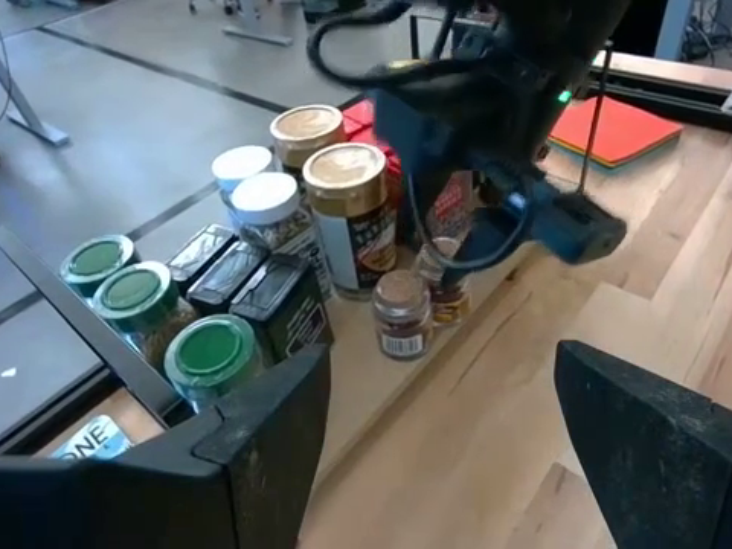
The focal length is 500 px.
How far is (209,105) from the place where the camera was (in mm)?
2895

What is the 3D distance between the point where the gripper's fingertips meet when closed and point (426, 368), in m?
0.298

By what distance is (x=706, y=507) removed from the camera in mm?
59

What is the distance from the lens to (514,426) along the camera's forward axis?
13.86 inches

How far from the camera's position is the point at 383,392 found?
1.105 feet

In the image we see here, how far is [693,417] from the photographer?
0.066 m

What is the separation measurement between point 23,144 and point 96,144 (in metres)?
0.456

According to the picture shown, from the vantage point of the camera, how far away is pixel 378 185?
0.334 m

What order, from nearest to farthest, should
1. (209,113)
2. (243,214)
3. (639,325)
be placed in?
(243,214) < (639,325) < (209,113)

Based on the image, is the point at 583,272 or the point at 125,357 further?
the point at 583,272

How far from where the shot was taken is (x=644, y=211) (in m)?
0.501

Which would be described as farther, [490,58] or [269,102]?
[269,102]

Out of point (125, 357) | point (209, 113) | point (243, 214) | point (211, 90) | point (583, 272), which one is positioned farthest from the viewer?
point (211, 90)

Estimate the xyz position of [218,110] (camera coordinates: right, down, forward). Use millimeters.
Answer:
(-830, -929, 2845)

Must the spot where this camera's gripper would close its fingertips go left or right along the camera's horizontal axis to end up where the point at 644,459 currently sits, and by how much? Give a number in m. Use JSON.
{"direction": "right", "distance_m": 0.026}

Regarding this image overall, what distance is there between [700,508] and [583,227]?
0.611ft

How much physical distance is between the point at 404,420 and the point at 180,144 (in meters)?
2.565

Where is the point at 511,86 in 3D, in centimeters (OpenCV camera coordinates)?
(7.3, -9.5, 24.5)

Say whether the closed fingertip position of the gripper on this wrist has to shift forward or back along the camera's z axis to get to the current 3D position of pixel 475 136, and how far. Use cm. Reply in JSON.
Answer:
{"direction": "forward", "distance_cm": 14.3}

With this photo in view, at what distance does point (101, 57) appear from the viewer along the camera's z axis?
3.742m

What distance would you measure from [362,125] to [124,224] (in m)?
1.970

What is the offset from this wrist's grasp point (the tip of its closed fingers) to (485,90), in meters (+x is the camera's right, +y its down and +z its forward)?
(0.045, -0.113, 0.139)

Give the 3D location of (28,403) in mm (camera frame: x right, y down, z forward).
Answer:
(-998, 382, 1500)

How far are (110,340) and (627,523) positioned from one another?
209mm

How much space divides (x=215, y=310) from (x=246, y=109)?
272.8 centimetres

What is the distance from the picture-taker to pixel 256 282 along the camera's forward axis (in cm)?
31.1

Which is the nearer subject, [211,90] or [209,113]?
[209,113]
